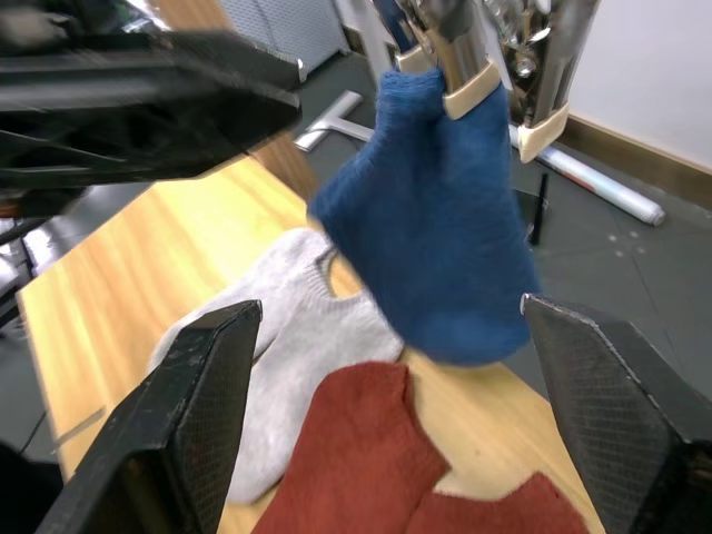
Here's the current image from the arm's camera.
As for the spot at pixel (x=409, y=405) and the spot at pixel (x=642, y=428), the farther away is the spot at pixel (x=409, y=405).
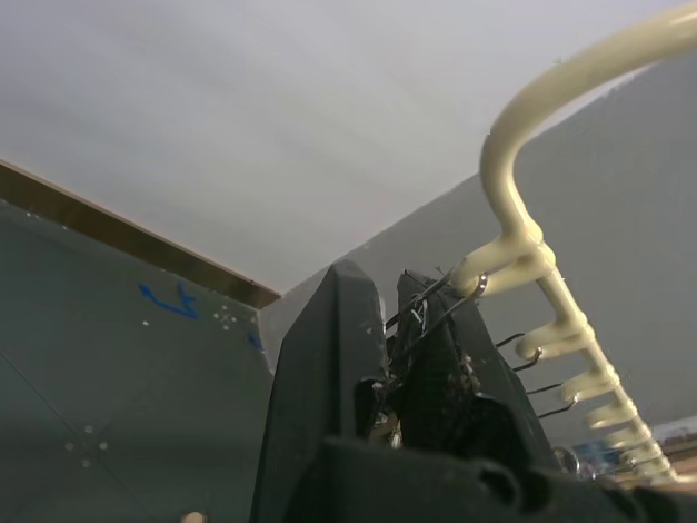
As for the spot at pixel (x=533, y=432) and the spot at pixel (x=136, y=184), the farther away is the spot at pixel (x=136, y=184).
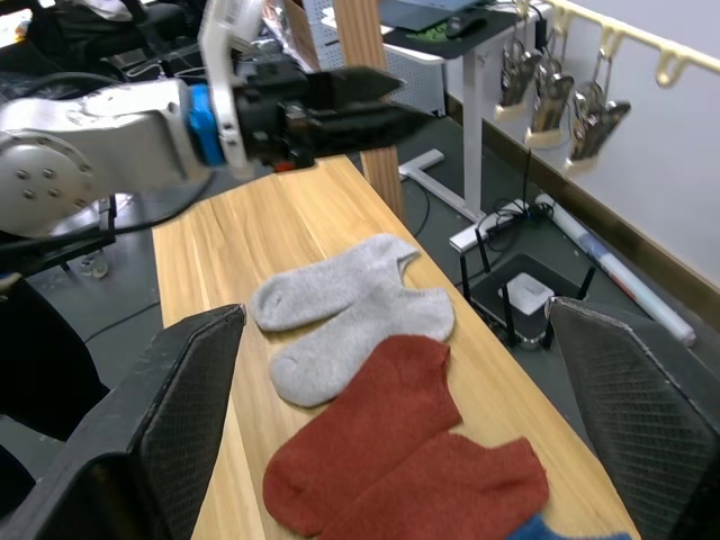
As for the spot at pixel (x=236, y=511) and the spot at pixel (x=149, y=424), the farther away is the spot at pixel (x=236, y=511).
